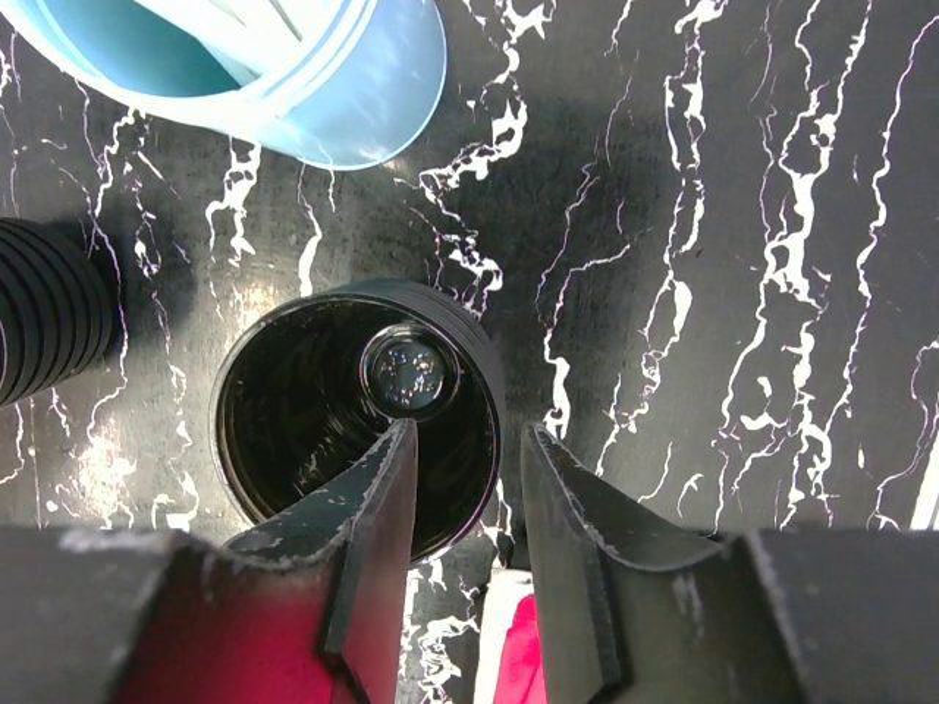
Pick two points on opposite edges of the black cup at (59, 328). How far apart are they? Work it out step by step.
True size ≈ 7.8 cm
Edge pixels: (59, 231), (59, 382)
Apparent size = 382 - 231 = 151 px
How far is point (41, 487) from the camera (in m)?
0.347
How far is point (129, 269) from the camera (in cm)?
31.3
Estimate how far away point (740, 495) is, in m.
0.322
